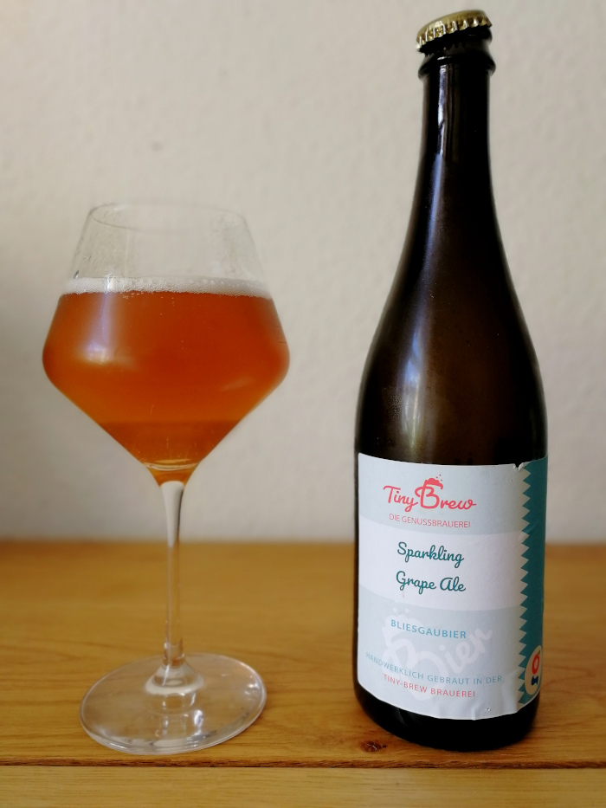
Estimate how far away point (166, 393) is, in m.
0.23
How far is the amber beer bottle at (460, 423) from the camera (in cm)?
28.3
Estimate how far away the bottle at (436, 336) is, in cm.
28.3
